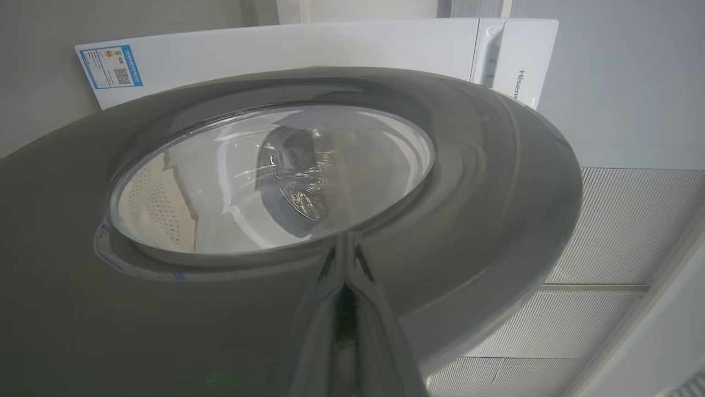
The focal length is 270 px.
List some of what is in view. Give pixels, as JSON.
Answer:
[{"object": "washing machine door", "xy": [495, 182]}]

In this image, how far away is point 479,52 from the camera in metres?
0.375

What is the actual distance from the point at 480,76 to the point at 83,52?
2.199 ft

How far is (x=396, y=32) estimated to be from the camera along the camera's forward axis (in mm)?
379

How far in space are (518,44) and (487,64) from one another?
4.5cm

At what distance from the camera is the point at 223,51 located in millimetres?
427

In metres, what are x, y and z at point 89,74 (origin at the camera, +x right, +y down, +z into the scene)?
(-0.480, -0.216, 0.466)

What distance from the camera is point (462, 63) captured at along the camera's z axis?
0.385 meters

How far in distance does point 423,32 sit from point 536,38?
0.155 meters

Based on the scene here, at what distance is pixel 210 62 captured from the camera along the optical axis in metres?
0.437

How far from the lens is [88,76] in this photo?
1.532ft

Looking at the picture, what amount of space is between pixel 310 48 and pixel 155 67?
0.914ft

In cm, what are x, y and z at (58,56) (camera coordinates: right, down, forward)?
(-49.0, -22.7, 41.4)

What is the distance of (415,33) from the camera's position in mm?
374

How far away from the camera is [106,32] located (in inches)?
18.72
